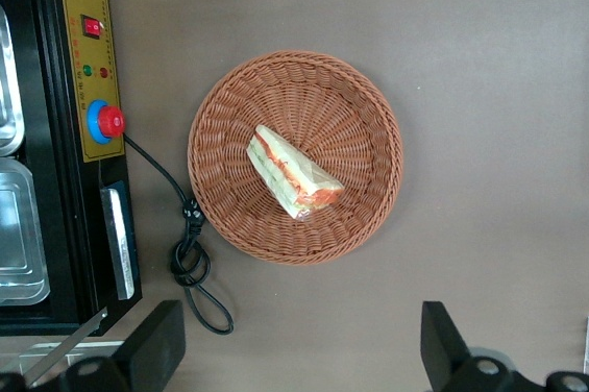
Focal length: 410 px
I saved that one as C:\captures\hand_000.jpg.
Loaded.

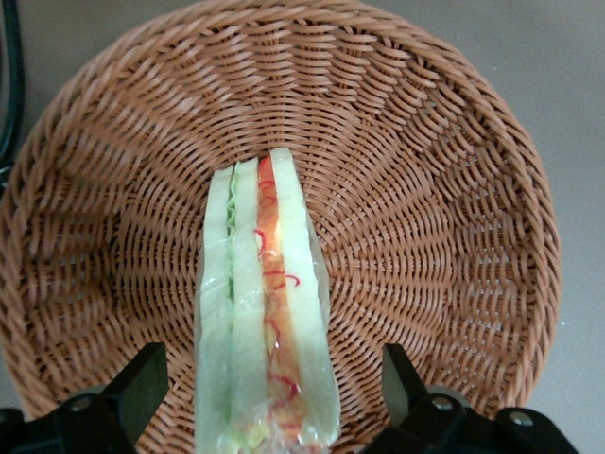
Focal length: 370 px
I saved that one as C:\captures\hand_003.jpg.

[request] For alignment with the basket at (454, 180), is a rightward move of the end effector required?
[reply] Yes
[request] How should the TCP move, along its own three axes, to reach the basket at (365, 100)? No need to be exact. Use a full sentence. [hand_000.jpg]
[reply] Relative to the gripper's fingertips, the basket at (365, 100) is positioned 53 mm to the right, 92 mm up and 399 mm forward.
